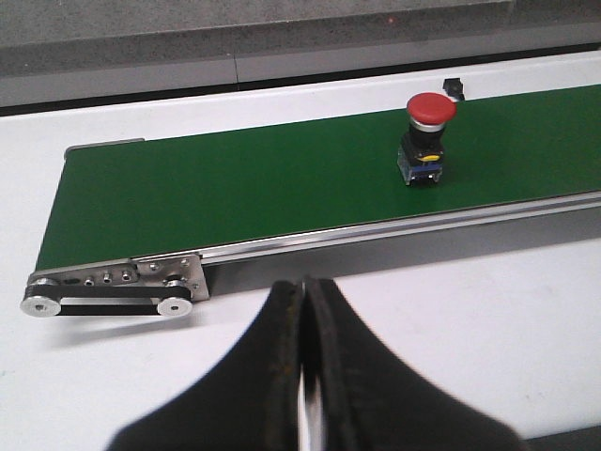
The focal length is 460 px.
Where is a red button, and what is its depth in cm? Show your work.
Location: (430, 108)
Endpoints: (408, 108), (455, 108)
Apparent size = 455 − 408 = 47 px
True size ≈ 3.6 cm
Depth = focal length × true size ÷ apparent size = 460 × 3.6 ÷ 47 = 35.2 cm
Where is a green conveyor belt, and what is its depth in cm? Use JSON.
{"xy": [132, 199], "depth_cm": 41.2}
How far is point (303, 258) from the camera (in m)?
0.45
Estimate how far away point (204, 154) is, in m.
0.45
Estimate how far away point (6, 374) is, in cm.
37.7
